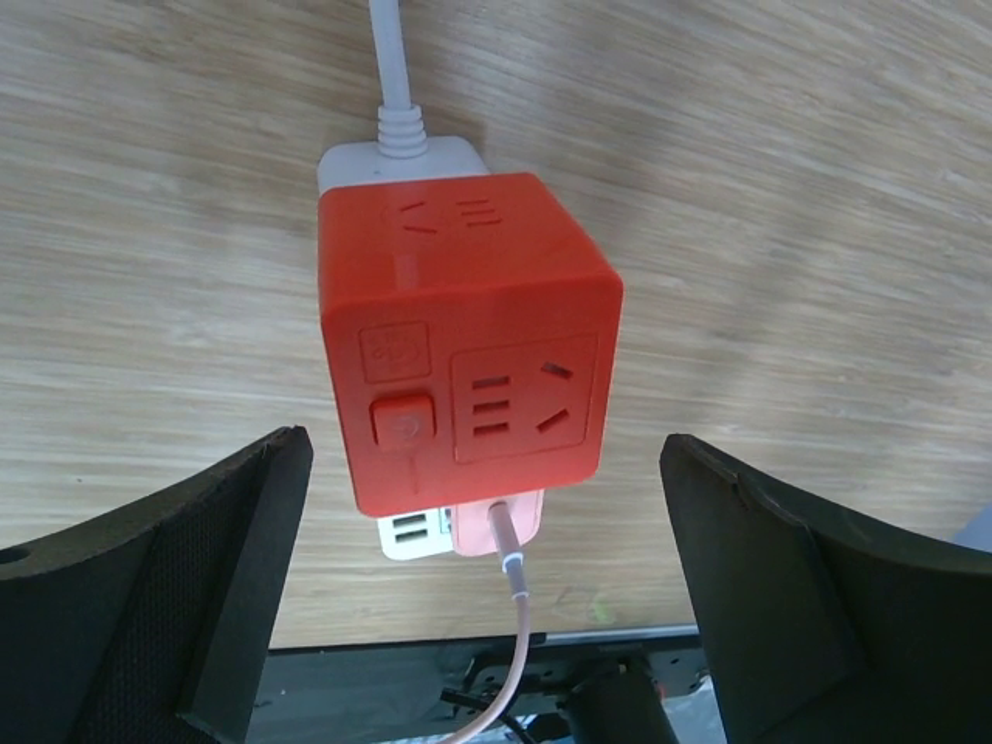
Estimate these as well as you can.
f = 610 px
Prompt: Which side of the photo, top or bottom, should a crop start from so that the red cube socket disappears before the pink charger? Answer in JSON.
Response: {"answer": "top"}

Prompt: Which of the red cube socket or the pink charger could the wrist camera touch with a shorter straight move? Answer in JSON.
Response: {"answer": "the red cube socket"}

